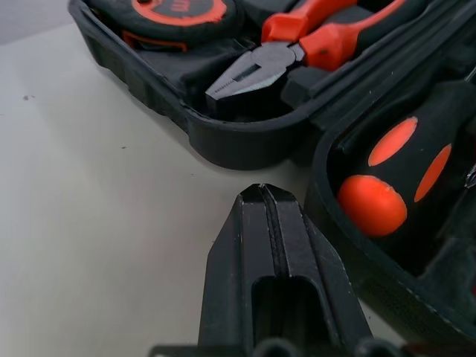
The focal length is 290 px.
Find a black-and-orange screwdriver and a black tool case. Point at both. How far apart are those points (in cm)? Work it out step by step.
Black-and-orange screwdriver: at (400, 169), depth ≈ 9.3 cm
Black tool case: at (328, 114), depth ≈ 10.4 cm
Offset in the image plane ≈ 2.8 cm
Depth offset = 10.4 - 9.3 = 1.1 cm
Straight-line distance = √(offset in the image plane² + depth offset²) = √(2.8² + 1.1²) = 3.0 cm
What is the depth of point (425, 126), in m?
0.106
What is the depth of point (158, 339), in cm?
8.3
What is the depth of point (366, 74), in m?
0.118
